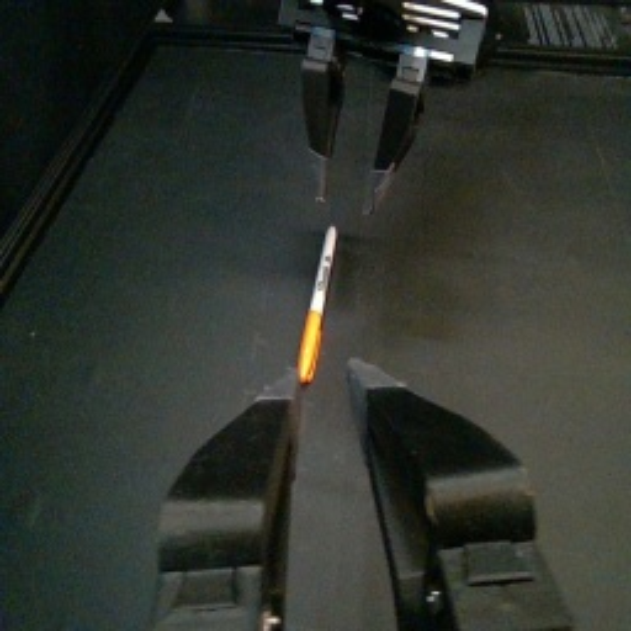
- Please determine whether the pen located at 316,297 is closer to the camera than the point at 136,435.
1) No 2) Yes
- 1) No
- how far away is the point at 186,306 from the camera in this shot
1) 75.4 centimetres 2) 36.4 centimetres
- 2) 36.4 centimetres
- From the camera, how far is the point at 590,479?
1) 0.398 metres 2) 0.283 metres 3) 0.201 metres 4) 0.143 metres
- 2) 0.283 metres
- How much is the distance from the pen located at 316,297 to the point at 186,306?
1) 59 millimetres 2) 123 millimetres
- 2) 123 millimetres
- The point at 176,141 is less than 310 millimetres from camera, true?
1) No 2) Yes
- 1) No
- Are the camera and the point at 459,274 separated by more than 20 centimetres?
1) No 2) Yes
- 2) Yes
